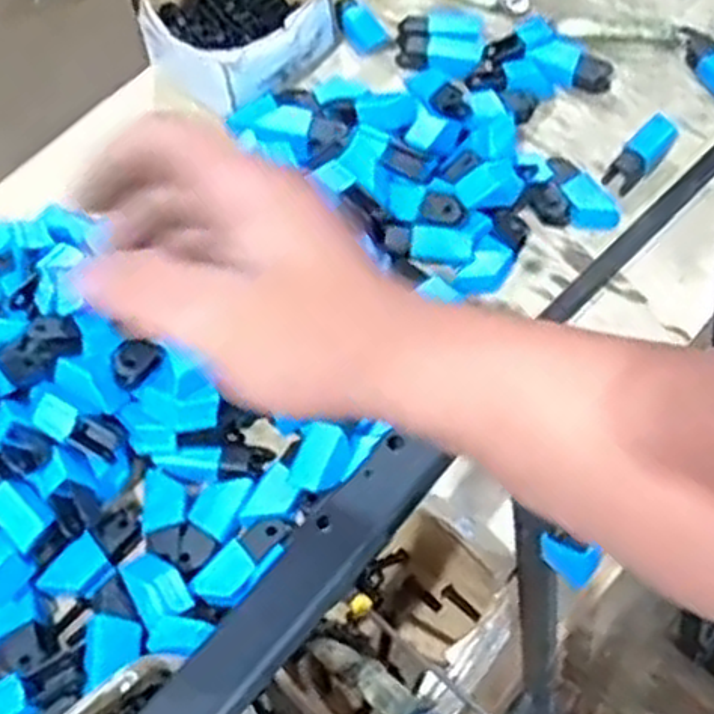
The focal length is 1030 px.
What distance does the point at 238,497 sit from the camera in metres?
0.768

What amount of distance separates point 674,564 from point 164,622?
43.6cm

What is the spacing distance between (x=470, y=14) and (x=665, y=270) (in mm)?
367

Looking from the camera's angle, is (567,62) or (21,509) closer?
(21,509)

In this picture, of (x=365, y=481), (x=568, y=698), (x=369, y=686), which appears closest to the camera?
(x=365, y=481)

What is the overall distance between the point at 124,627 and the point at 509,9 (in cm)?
72.4

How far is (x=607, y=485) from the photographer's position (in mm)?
358

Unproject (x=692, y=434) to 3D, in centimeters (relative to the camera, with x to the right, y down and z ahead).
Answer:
(11.2, 2.6, 34.3)

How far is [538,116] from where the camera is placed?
100.0 centimetres

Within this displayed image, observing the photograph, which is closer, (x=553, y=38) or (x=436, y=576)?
(x=436, y=576)

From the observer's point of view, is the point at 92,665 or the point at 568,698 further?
the point at 568,698

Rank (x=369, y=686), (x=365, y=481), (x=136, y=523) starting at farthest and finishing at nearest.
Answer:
(x=136, y=523) > (x=369, y=686) > (x=365, y=481)

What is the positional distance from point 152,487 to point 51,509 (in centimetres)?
7.9

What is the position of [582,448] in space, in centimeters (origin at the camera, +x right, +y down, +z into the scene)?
(7.8, 3.2, 35.5)

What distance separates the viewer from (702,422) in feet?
1.124

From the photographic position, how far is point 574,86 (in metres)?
1.011

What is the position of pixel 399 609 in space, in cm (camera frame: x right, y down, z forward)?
(3.1, 18.2, 74.1)

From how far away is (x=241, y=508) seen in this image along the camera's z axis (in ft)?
2.512

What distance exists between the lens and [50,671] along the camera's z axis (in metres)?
0.729

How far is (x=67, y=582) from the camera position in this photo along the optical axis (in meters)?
0.761

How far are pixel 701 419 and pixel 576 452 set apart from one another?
4.3cm

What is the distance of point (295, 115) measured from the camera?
3.109ft

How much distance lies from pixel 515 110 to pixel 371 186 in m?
0.224
